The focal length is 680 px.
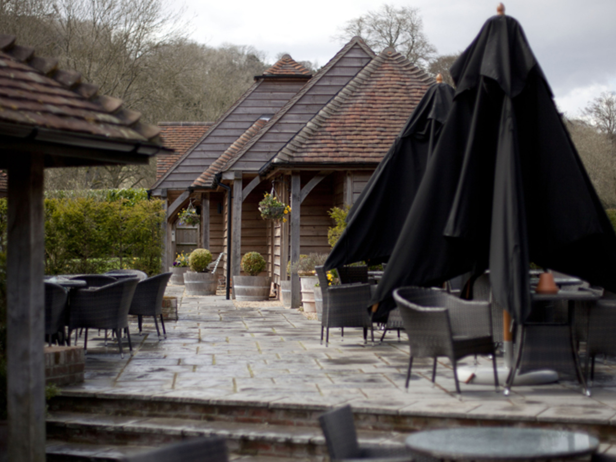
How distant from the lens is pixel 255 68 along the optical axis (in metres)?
35.8

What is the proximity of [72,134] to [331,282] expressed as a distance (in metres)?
6.80

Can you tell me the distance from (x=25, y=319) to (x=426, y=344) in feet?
9.30

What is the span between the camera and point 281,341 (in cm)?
814

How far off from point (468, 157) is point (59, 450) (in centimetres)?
356

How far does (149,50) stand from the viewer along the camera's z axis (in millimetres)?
22886

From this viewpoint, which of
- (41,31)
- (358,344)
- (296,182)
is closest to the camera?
(358,344)

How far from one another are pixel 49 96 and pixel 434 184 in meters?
2.75

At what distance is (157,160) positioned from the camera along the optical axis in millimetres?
22939

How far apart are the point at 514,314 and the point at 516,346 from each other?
1.15 meters

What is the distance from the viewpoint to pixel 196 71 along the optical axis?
92.2 feet

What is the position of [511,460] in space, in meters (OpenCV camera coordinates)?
(0.78, 0.88, 2.63)

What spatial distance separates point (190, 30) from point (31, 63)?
19363 millimetres

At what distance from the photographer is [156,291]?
26.8ft

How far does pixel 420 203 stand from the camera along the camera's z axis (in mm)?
5082

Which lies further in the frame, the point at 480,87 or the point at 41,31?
the point at 41,31

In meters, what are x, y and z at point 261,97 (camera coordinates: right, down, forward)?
(-1.31, -3.72, 19.03)

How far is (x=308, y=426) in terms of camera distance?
4736 mm

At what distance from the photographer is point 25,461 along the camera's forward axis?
4.10 meters

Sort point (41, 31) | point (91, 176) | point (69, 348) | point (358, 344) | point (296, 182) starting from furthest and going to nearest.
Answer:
point (91, 176), point (41, 31), point (296, 182), point (358, 344), point (69, 348)

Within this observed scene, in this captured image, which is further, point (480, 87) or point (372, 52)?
point (372, 52)

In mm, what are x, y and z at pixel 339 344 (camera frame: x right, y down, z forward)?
(353, 1297, 7797)

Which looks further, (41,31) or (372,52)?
(41,31)
